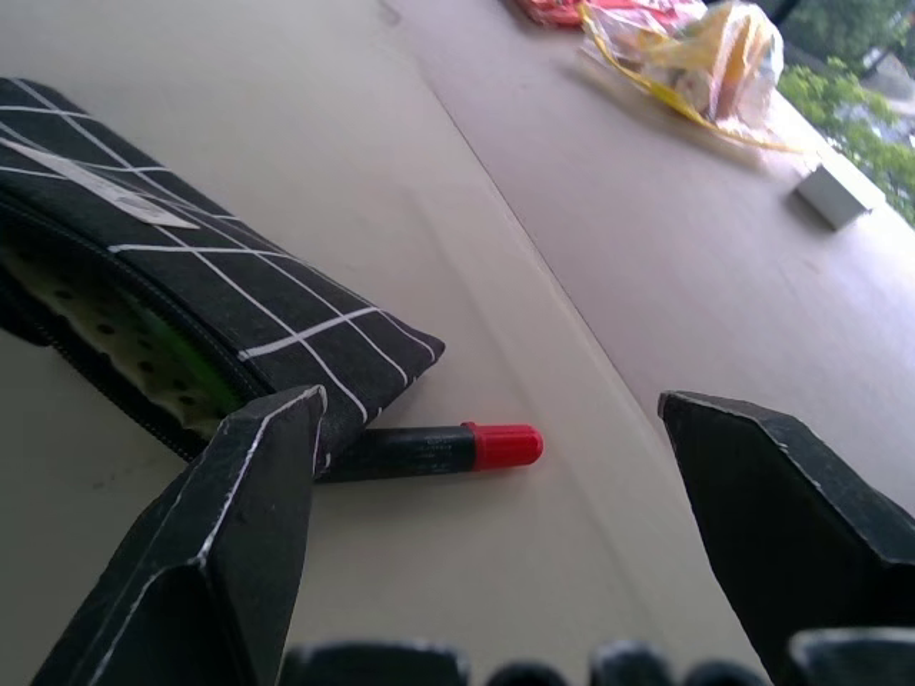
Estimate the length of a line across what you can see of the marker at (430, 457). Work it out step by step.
Actual size: about 1.6 cm
Edges: (429, 427), (432, 474)
Size in the image = sqrt((432 - 429)^2 + (474 - 427)^2) = 47 px
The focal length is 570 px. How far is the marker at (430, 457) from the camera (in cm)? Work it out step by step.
Distance = focal length * actual size / size in the image = 570 * 1.6 / 47 = 19.4 cm
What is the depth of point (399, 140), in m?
0.303
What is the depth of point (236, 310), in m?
0.150
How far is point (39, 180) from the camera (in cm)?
14.4
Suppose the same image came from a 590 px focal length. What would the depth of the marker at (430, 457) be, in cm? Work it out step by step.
Distance = focal length * actual size / size in the image = 590 * 1.6 / 47 = 20.1 cm
